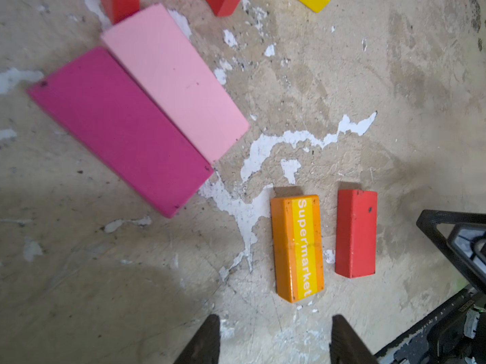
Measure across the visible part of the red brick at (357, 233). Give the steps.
Physical span ≈ 3.1 cm
Edge pixels: (336, 233), (376, 234)
Span in the image = √((376 − 336)² + (234 − 233)²) = 40 px
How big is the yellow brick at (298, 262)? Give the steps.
Physical span ≈ 5.7 cm
Edge pixels: (294, 197), (301, 299)
Span in the image = √((301 − 294)² + (299 − 197)²) = 102 px
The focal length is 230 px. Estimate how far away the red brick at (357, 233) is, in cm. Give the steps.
Depth = focal length × physical span / span in the image = 230 × 3.1 / 40 = 17.8 cm
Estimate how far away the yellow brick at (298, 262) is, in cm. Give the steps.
Depth = focal length × physical span / span in the image = 230 × 5.7 / 102 = 12.9 cm
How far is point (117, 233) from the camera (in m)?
0.099
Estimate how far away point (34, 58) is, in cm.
8.5
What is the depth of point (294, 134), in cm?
15.2
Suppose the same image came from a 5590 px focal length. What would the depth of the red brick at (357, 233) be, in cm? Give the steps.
Depth = focal length × physical span / span in the image = 5590 × 3.1 / 40 = 433.2 cm
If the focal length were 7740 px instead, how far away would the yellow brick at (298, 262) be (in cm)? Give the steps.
Depth = focal length × physical span / span in the image = 7740 × 5.7 / 102 = 432.5 cm
